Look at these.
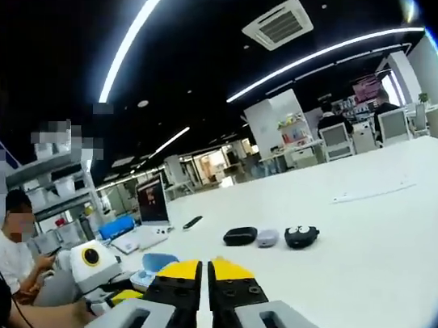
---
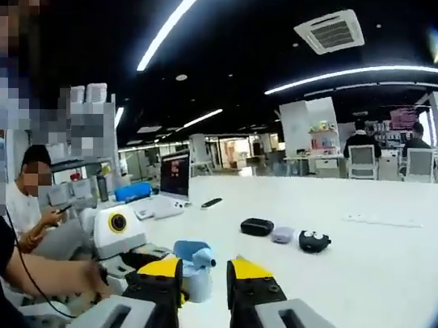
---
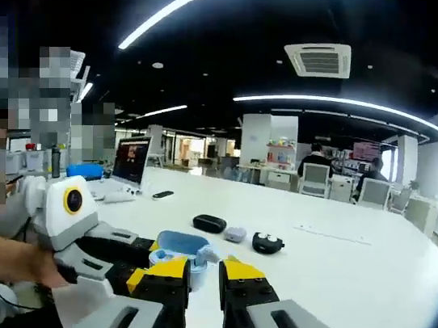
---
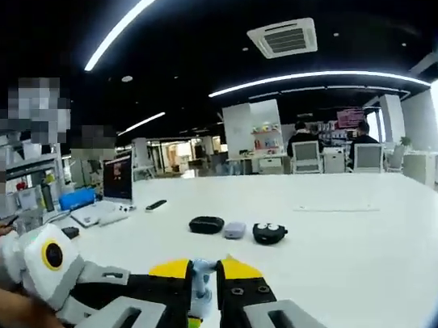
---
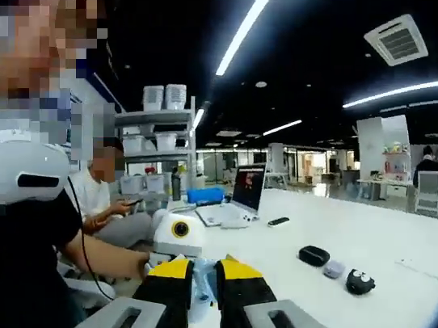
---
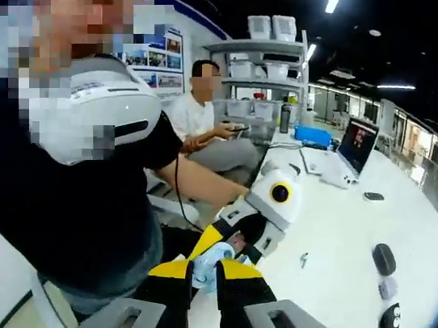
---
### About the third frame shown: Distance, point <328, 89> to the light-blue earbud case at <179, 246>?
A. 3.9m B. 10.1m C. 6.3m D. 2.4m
A. 3.9m

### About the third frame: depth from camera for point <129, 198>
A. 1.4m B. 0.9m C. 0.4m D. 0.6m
D. 0.6m

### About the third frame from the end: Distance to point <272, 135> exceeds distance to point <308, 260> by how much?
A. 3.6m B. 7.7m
A. 3.6m

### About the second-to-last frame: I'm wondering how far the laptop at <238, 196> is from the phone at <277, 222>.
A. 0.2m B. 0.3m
B. 0.3m

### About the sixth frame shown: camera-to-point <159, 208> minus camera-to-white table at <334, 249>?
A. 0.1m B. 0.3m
B. 0.3m

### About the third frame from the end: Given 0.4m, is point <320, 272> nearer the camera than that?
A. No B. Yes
B. Yes

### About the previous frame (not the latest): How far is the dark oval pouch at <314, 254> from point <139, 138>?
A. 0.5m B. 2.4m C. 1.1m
B. 2.4m

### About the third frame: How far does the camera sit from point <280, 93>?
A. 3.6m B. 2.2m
A. 3.6m

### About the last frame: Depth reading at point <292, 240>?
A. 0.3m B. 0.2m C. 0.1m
A. 0.3m

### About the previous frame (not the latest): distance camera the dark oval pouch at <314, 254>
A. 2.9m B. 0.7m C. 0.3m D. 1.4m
C. 0.3m

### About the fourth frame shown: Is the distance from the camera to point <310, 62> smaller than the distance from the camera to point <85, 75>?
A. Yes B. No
B. No

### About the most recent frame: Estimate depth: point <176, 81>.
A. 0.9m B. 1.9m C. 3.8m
B. 1.9m

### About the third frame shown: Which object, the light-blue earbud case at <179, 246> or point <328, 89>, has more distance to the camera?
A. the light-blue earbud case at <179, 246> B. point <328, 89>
B. point <328, 89>

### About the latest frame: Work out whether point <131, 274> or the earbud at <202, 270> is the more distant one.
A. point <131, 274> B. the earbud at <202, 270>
A. point <131, 274>

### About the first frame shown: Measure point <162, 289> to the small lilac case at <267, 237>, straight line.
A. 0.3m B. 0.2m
A. 0.3m

